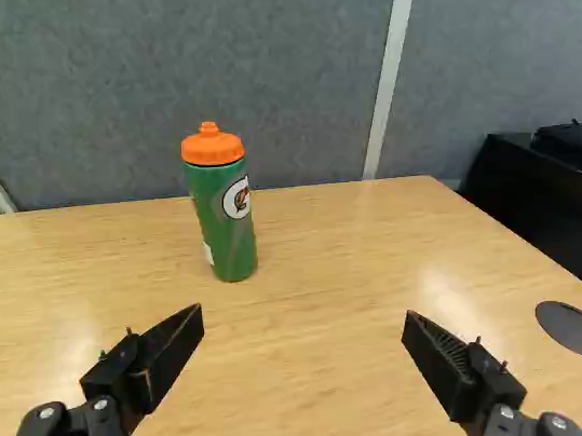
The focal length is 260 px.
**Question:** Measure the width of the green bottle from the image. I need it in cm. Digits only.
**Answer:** 6.8

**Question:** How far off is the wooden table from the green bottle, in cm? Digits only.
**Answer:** 20.4

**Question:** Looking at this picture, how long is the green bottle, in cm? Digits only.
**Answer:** 21.8

